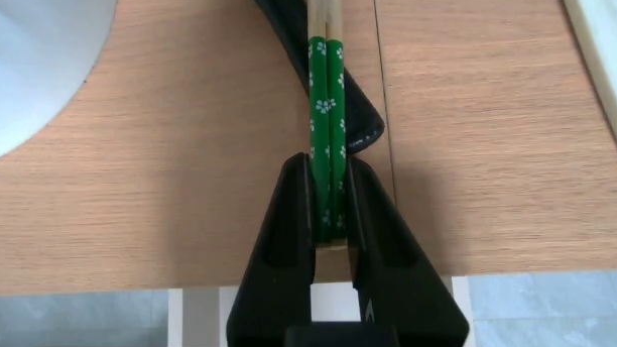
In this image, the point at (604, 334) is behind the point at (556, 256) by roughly 0.674 m.
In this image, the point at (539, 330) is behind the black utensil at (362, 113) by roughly 0.677 m.
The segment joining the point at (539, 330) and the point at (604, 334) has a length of 0.147 m.
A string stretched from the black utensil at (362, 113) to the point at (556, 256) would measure 0.095 m.
